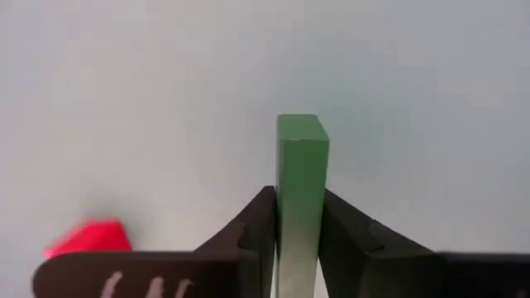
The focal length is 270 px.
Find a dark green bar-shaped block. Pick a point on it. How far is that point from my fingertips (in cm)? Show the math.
Where the fingertips would meet: at (292, 195), depth ≈ 10.9 cm
Dark green bar-shaped block: at (301, 173), depth ≈ 7.9 cm
Ahead = object depth - fingertip depth = 7.9 - 10.9 = -3.0 cm
Right of the fingertips ≈ 0.0 cm
Down from the fingertips ≈ -1.2 cm
Distance = √(ahead² + right² + down²) = √((-3.0)² + 0.0² + (-1.2)²) = 3.2 cm
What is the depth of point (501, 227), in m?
0.14
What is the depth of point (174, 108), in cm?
14.8
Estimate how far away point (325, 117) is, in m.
0.14
